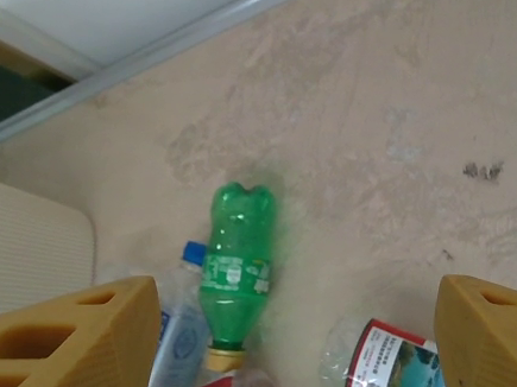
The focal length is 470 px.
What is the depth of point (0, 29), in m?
0.693
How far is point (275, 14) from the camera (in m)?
0.563
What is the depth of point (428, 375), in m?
0.294
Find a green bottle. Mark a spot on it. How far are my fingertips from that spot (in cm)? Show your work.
Where the fingertips would meet: pixel (297, 297), depth: about 9.4 cm
Green bottle: pixel (238, 259), depth: about 40.2 cm
Ahead = object depth - fingertip depth = 40.2 - 9.4 = 30.8 cm
Right of the fingertips: about -4.9 cm
Down from the fingertips: about 7.8 cm
Straight-line distance = sqrt(ahead^2 + right^2 + down^2) = sqrt(30.8^2 + (-4.9)^2 + 7.8^2) = 32.1 cm
